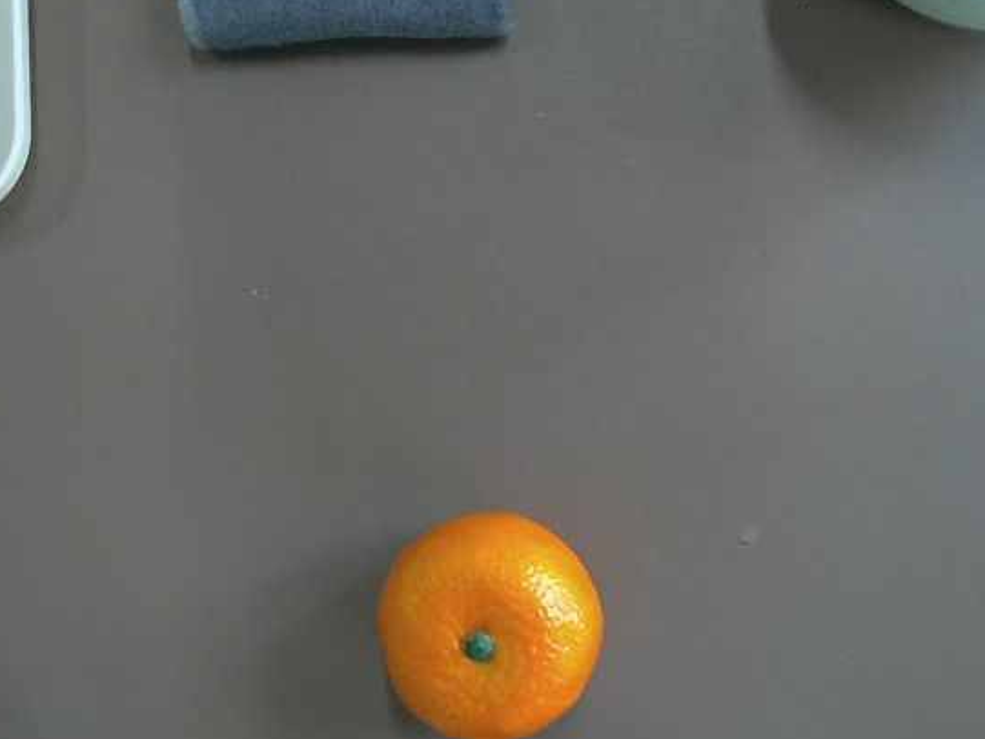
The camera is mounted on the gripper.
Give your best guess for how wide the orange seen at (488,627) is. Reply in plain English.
Best guess: 7.1 cm.
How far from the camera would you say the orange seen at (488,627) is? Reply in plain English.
About 25.3 cm from the camera.
